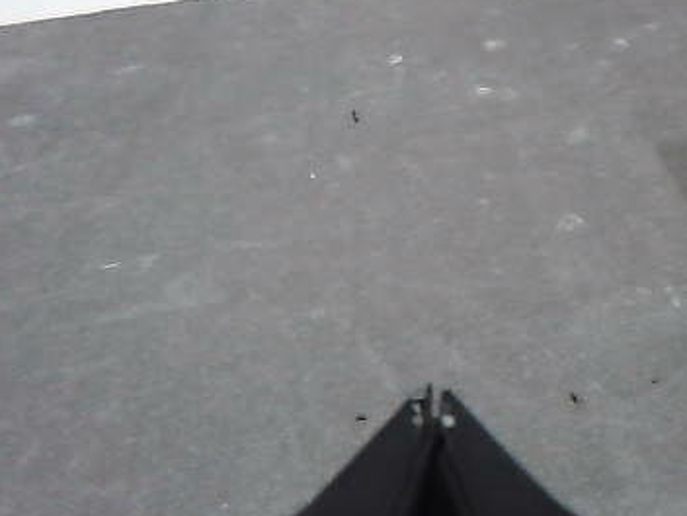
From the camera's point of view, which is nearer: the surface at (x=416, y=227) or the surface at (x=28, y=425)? The surface at (x=28, y=425).
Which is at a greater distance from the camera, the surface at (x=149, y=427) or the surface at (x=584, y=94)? The surface at (x=584, y=94).
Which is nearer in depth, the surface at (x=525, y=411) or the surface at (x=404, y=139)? The surface at (x=525, y=411).
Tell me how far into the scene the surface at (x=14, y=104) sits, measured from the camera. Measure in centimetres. 60.4cm.
